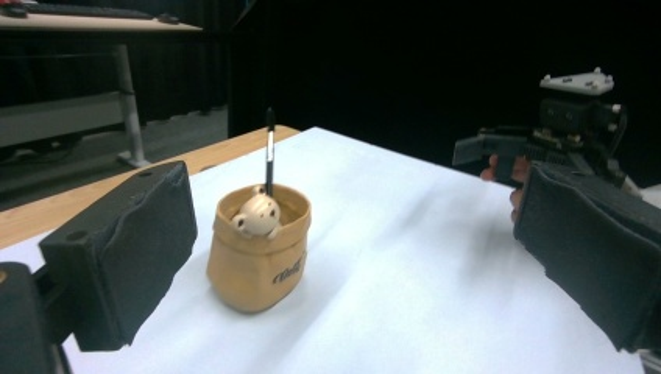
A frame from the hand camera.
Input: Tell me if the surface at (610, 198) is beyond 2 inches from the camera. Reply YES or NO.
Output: YES
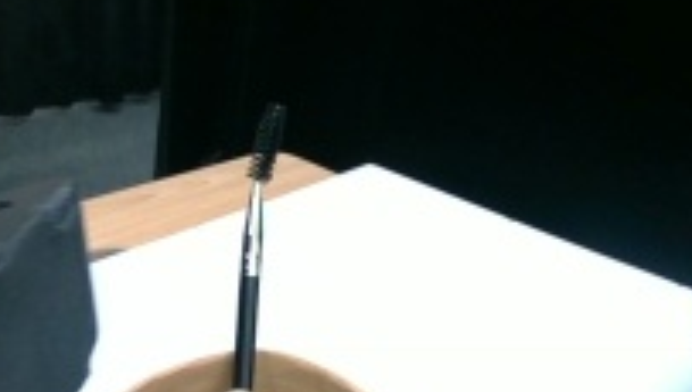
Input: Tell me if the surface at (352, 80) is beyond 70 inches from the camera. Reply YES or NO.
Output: NO
